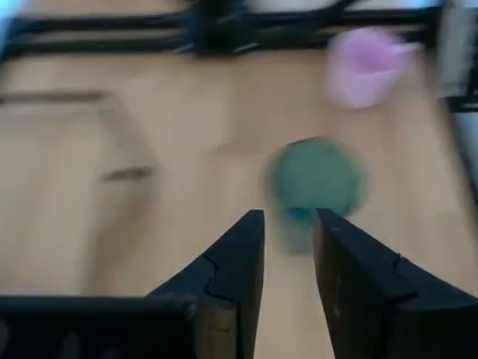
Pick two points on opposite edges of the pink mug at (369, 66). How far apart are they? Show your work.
Physical size ~ 11.4 cm
Opposite edges: (369, 28), (369, 106)
Size in pixels = 106 - 28 = 78 px
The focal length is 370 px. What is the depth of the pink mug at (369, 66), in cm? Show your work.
Distance from the camera = focal length * physical size / size in pixels = 370 * 11.4 / 78 = 54.1 cm
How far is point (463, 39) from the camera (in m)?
0.569
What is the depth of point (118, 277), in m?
0.471
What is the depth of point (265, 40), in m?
0.633
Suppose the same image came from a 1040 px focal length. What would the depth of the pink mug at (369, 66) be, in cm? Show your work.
Distance from the camera = focal length * physical size / size in pixels = 1040 * 11.4 / 78 = 152.0 cm
